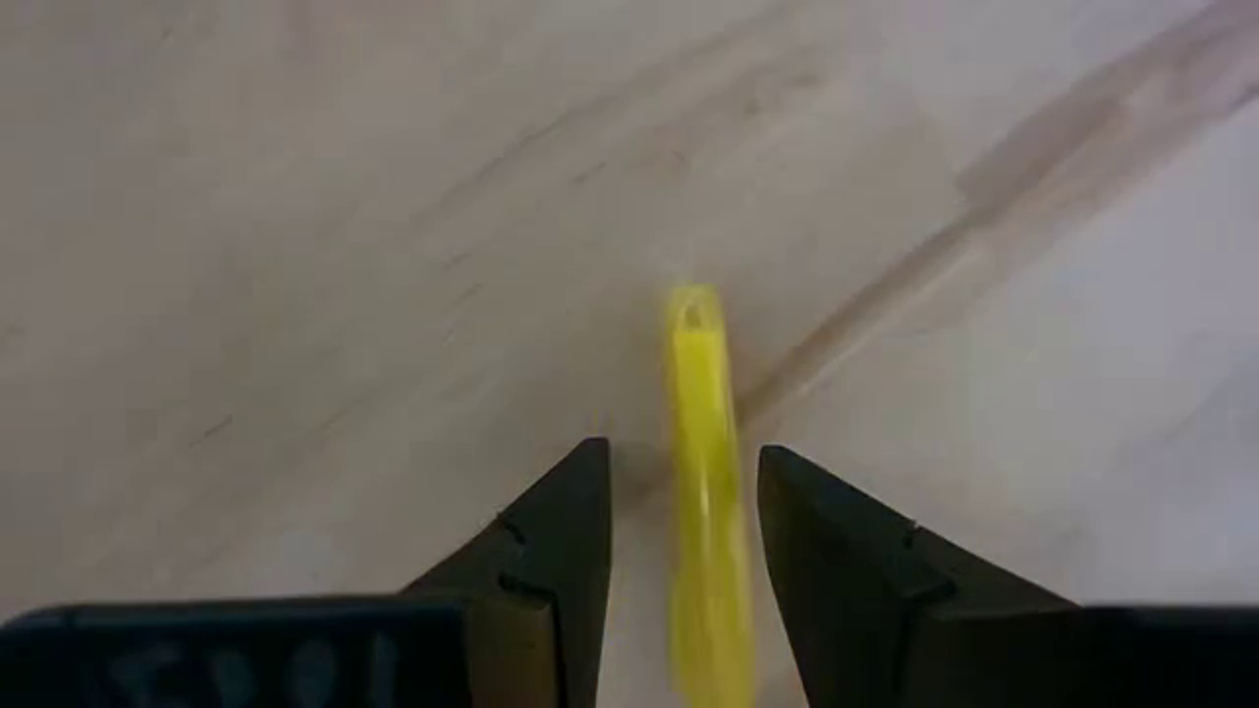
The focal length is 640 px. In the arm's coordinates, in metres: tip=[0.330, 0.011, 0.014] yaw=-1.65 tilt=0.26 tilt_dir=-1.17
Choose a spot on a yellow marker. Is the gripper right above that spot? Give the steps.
Yellow marker: at (701, 482)
Spot straight below the gripper: (693, 470)
Error right in the image: about 0.001 m
Error up in the image: about -0.002 m
Image right, in the arm's axes = (cos(yaw), sin(yaw)) = (cos(-1.65), sin(-1.65)) = (-0.079, -0.997)
Image up, in the arm's axes = (-sin(yaw), cos(yaw)) = (0.997, -0.079)
Move = error right * image right + error up * image up = 0.001 * (-0.079, -0.997) + (-0.002) * (0.997, -0.079) = (-0.002, -0.001) m
New position = tip + move = (0.330, 0.011) + (-0.002, -0.001) = (0.328, 0.010) m
Length of the move = sqrt((-0.002)^2 + (-0.001)^2) = 0.002 m
Lined up (within 0.02 m)? 0.002 < 0.02, so yes
